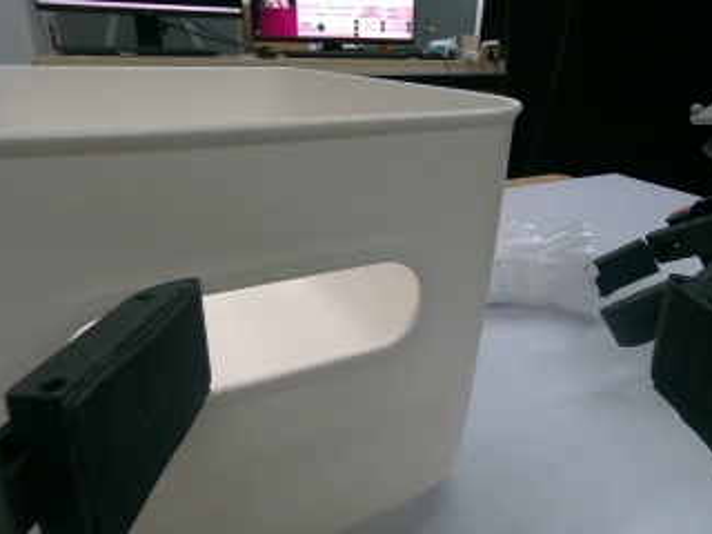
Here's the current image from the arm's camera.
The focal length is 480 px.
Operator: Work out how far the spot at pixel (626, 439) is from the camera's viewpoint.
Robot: I'd estimate 21.6cm.
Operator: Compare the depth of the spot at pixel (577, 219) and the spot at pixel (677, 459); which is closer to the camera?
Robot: The spot at pixel (677, 459) is closer to the camera.
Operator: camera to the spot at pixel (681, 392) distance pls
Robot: The camera is 8.2cm from the spot at pixel (681, 392).
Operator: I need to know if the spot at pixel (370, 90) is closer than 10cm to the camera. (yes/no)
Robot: no
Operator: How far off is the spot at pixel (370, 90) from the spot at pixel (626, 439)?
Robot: They're about 20.4cm apart.
